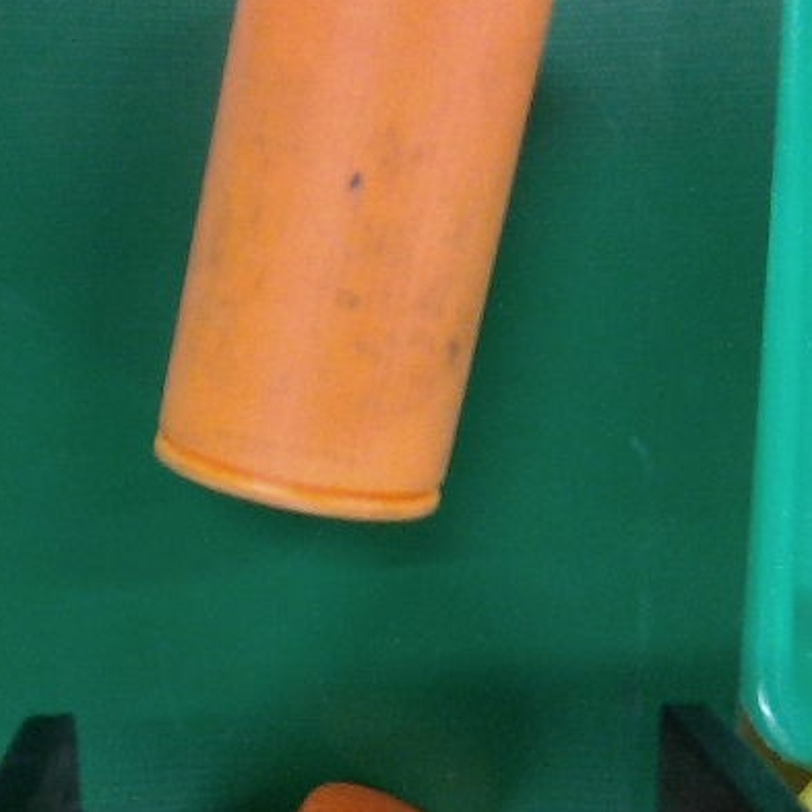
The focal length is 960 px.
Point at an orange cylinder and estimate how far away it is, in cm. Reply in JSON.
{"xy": [391, 25], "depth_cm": 12.9}
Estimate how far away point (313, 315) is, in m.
0.134
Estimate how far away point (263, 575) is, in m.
0.173
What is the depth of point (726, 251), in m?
0.165
